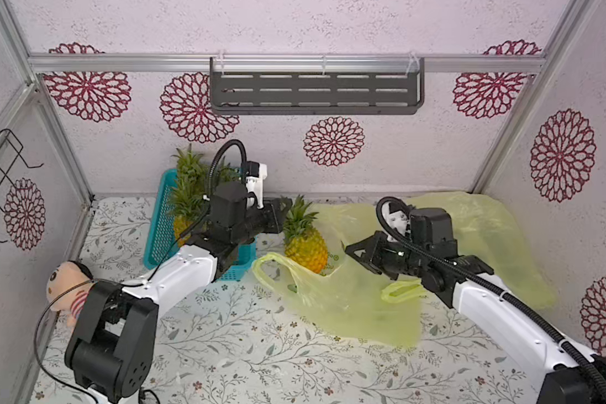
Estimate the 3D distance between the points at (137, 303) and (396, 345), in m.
0.644
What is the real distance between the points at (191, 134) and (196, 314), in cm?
48.6
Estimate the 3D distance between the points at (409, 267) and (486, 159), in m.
0.661
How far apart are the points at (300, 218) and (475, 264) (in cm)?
37.6
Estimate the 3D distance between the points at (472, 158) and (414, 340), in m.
0.592
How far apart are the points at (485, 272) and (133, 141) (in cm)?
92.5
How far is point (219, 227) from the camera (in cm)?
72.2
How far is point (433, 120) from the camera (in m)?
1.093
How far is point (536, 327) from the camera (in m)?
0.503
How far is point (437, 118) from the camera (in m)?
1.089
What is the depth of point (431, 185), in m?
1.271
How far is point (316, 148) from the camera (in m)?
1.172
